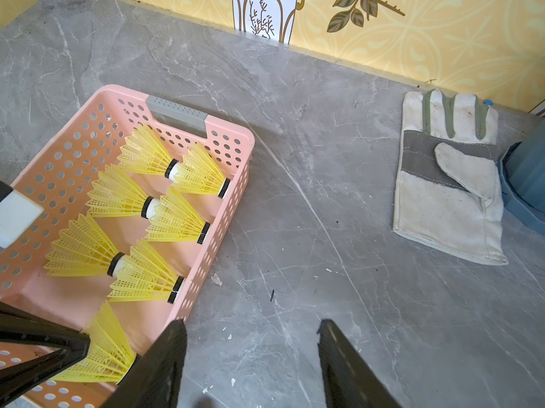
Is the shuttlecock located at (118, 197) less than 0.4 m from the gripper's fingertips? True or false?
true
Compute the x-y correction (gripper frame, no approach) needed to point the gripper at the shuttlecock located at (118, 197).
0.155 m left and 0.042 m down
